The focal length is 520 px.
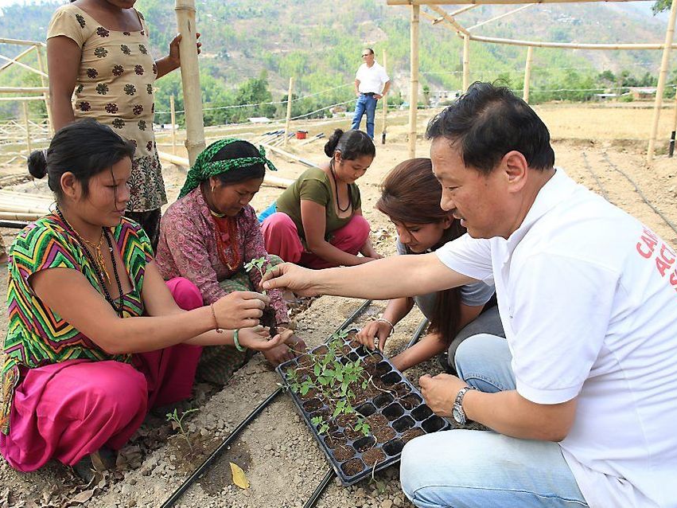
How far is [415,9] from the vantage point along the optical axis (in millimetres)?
4754

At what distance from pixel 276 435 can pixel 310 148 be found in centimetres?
1020

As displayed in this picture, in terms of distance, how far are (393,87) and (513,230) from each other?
201 ft

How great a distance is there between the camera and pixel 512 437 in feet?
4.92

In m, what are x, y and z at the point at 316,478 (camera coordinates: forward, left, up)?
(1.99, 0.09, -0.86)

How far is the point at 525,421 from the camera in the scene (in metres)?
1.34

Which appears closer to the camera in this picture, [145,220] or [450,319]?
[450,319]

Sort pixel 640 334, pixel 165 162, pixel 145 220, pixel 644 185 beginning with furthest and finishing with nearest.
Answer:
pixel 165 162, pixel 644 185, pixel 145 220, pixel 640 334

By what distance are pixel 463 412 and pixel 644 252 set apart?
660mm

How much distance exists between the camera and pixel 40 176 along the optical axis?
2.91 metres

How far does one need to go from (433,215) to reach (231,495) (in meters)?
1.34

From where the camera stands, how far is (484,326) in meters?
2.40

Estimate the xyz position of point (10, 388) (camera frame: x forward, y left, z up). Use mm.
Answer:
(1939, 1231, -503)

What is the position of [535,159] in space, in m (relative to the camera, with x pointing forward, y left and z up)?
(1.34, -0.50, 0.24)

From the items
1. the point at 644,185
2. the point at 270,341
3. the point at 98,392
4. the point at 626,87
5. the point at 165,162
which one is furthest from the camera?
the point at 626,87

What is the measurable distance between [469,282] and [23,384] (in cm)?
173

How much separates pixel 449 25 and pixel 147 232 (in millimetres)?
5181

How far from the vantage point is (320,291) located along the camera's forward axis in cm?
223

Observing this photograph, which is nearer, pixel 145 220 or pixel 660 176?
pixel 145 220

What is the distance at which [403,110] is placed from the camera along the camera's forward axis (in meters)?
26.6

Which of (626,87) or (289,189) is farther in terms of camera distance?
(626,87)

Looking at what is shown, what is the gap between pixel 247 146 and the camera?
8.31 ft

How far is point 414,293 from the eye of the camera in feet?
6.96
